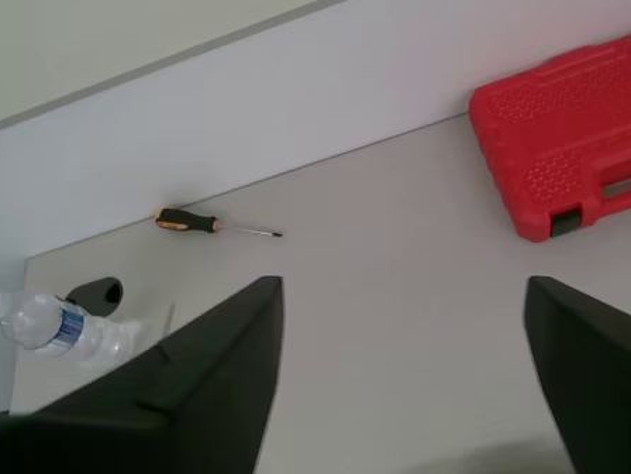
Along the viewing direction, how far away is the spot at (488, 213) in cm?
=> 63.7 centimetres
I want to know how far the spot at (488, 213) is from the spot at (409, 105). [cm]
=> 17.1 centimetres
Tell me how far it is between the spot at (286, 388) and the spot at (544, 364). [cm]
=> 56.4 centimetres
